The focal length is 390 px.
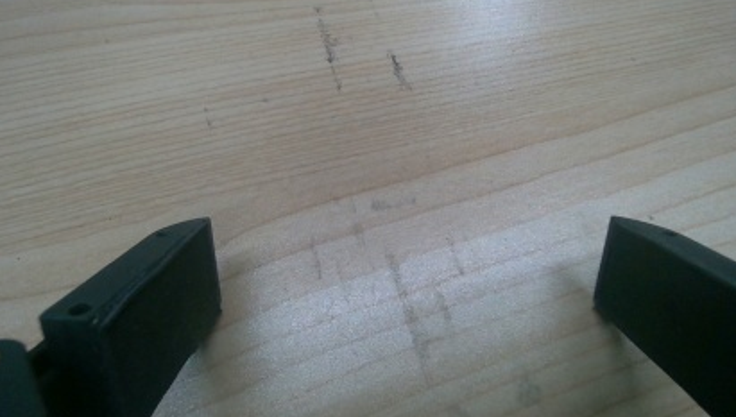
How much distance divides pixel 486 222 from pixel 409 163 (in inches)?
1.09

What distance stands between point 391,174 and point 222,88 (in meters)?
0.064

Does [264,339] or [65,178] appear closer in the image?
[264,339]

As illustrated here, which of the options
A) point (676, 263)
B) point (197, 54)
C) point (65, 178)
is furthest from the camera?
point (197, 54)

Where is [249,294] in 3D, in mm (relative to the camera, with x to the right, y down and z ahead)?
(-30, 22, 97)

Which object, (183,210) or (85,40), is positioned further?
(85,40)

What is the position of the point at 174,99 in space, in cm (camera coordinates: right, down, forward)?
(-6.3, -3.6, 12.6)

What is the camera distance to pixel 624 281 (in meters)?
0.078

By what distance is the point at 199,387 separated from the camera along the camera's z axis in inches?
3.44

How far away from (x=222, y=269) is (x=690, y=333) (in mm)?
98

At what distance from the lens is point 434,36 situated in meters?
0.138

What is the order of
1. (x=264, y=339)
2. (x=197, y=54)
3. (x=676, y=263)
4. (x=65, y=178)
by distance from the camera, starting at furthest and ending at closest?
(x=197, y=54)
(x=65, y=178)
(x=264, y=339)
(x=676, y=263)

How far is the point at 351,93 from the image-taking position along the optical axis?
0.126 m

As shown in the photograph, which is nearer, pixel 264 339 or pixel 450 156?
pixel 264 339

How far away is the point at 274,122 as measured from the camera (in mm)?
121

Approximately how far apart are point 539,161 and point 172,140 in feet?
0.363

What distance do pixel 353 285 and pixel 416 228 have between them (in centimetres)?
2.3

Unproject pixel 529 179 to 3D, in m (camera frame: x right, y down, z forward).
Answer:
(0.046, -0.008, 0.111)

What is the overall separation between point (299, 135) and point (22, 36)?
113 mm

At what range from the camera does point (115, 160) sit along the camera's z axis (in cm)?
11.5

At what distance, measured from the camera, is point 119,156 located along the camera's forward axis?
0.116 m

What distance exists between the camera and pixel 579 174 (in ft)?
0.368

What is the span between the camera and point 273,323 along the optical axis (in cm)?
9.4
